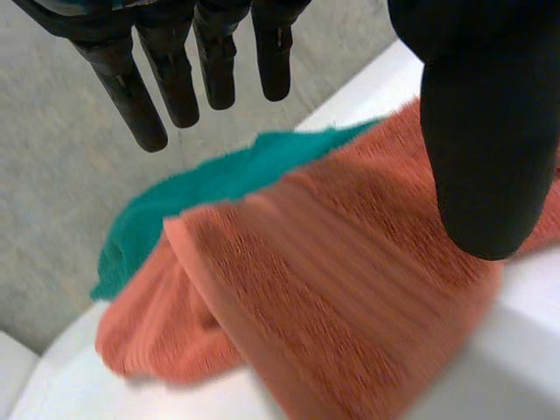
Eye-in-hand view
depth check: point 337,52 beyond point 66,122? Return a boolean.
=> true
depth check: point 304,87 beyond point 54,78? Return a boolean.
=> true
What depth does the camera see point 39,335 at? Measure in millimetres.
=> approximately 495 millimetres
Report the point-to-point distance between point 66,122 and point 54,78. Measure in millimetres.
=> approximately 58 millimetres
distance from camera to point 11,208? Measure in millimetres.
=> approximately 460 millimetres
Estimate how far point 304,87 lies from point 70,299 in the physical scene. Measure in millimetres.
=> approximately 499 millimetres
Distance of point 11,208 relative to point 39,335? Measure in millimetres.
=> approximately 188 millimetres
